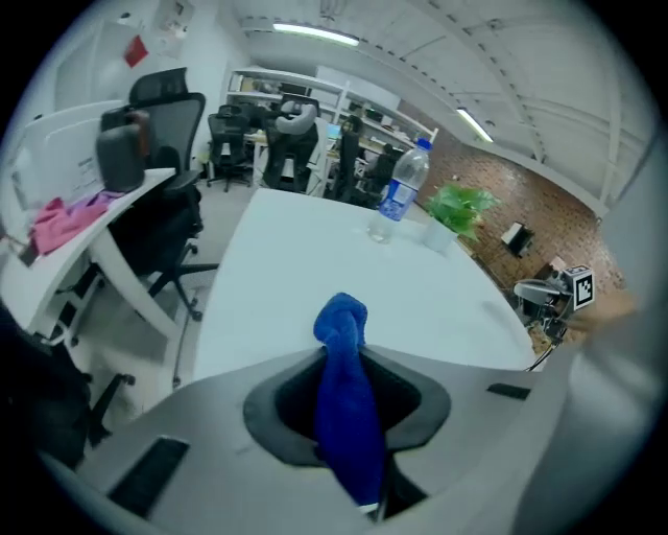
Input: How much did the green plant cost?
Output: I can't tell what the plant cost from a photo.
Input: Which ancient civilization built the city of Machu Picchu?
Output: The Inca civilization built Machu Picchu.
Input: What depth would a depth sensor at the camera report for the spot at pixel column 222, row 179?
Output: about 191.1 cm
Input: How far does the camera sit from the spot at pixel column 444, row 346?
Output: about 19.6 cm
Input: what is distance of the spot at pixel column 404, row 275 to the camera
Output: about 29.7 cm
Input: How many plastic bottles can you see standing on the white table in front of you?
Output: Just one bottle.
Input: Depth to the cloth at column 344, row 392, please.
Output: about 8.9 cm
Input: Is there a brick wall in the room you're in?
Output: Yes, there is a brick wall on the right side of the room.
